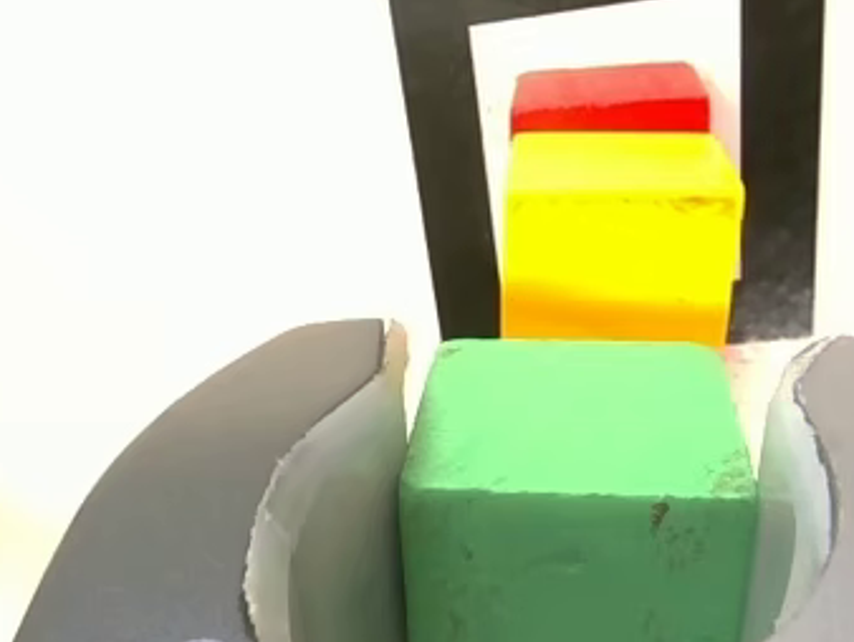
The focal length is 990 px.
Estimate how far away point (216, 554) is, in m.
0.082
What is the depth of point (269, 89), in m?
0.247
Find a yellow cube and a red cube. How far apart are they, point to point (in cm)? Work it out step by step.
Yellow cube: at (622, 231), depth ≈ 16.8 cm
Red cube: at (622, 94), depth ≈ 20.4 cm
Difference across the image ≈ 3.6 cm
Depth difference = 20.4 - 16.8 = 3.6 cm
Total distance = sqrt(difference across the image^2 + depth difference^2) = sqrt(3.6^2 + 3.6^2) = 5.1 cm
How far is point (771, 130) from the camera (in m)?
0.233
